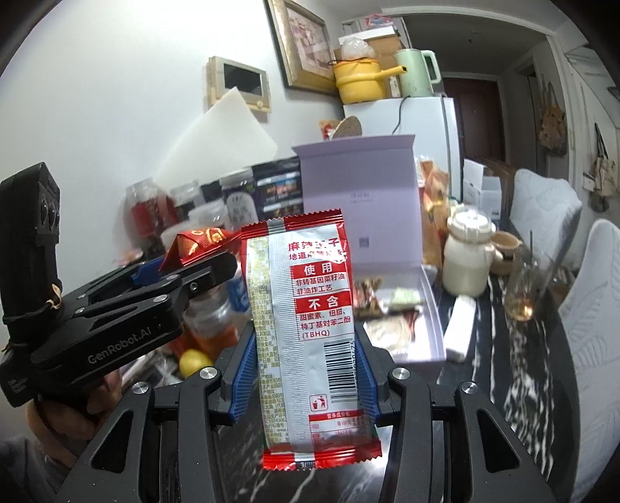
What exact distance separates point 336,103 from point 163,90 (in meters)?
0.945

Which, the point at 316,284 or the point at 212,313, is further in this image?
the point at 212,313

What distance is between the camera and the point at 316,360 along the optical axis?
0.337 feet

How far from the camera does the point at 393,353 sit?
28.8 cm

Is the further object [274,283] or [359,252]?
[359,252]

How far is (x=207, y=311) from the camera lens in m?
0.312

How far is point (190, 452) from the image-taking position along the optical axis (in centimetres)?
4.1

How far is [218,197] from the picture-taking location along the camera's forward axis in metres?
0.453

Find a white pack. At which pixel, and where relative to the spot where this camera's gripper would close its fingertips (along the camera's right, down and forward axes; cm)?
(460,328), offset (23.6, 6.2, 17.0)

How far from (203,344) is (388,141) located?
0.458 metres

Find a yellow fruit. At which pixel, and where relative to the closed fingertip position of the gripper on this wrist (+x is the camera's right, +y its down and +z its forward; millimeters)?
(193, 359), offset (-169, 108, 181)

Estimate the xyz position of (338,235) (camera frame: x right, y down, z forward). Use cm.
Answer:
(1.7, -1.5, 12.2)

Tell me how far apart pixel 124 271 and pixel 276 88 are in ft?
2.588

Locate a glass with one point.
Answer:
(527, 286)

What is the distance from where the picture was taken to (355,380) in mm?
97

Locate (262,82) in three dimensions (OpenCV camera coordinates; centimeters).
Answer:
(-12.9, -55.0, 56.2)

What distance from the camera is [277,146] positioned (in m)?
0.705

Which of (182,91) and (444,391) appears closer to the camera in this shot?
(444,391)

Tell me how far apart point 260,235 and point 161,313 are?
0.066m

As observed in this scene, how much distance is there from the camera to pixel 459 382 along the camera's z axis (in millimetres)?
242
